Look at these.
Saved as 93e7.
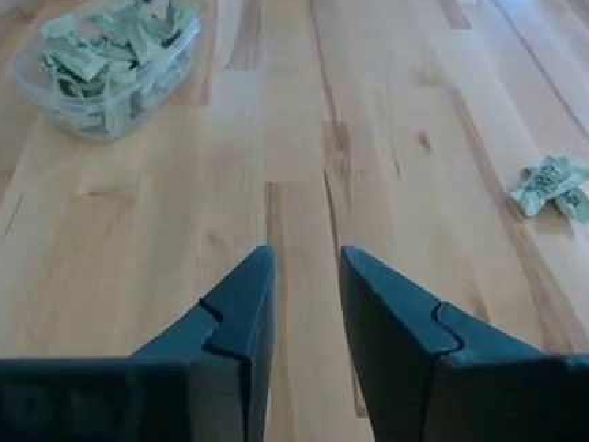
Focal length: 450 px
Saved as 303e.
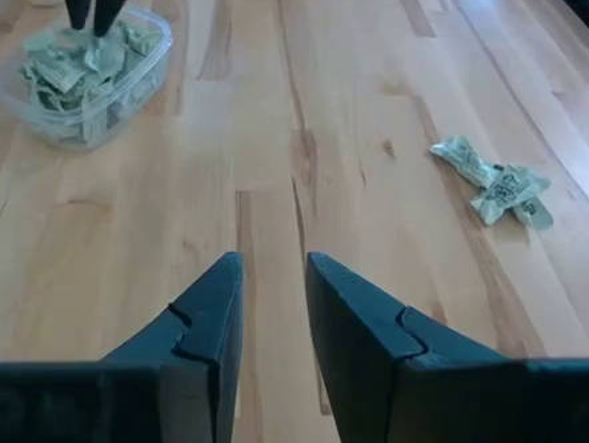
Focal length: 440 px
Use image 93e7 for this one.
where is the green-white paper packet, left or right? right
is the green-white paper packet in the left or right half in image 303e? right
